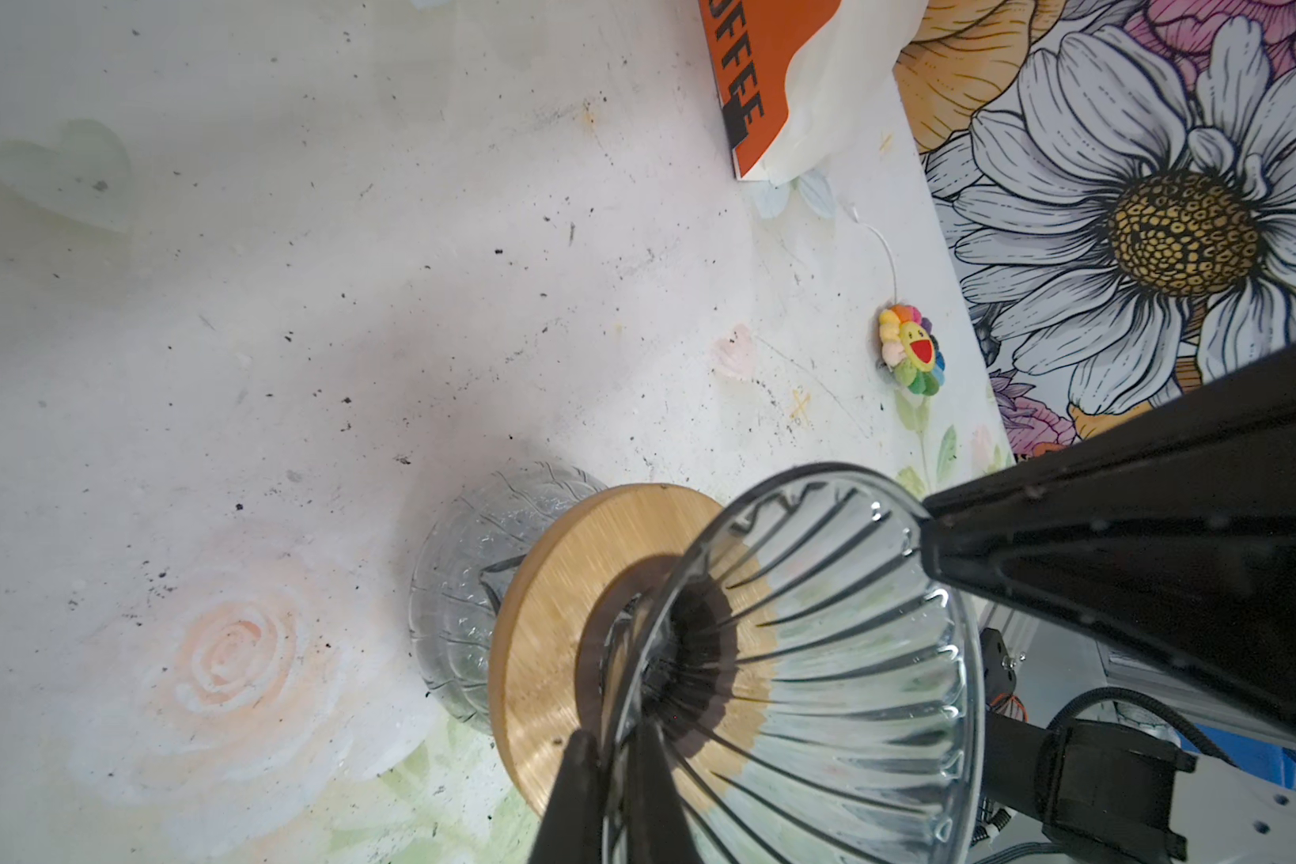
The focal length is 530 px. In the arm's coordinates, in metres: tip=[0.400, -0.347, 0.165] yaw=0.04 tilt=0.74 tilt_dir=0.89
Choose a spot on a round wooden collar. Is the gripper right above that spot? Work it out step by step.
Round wooden collar: at (543, 626)
Where the gripper would land: (511, 683)
Error right in the image: about 0.009 m
Error up in the image: about 0.013 m
Image right, in the arm's axes = (cos(yaw), sin(yaw)) = (cos(0.04), sin(0.04)) = (0.999, 0.040)
Image up, in the arm's axes = (-sin(yaw), cos(yaw)) = (-0.040, 0.999)
Move = error right * image right + error up * image up = 0.009 * (0.999, 0.040) + 0.013 * (-0.040, 0.999) = (0.008, 0.013) m
New position = tip + move = (0.400, -0.347) + (0.008, 0.013) = (0.408, -0.334) m
Distance to move = sqrt(0.008^2 + 0.013^2) = 0.015 m
Lined up (within 0.02 m)? 0.015 < 0.02, so yes
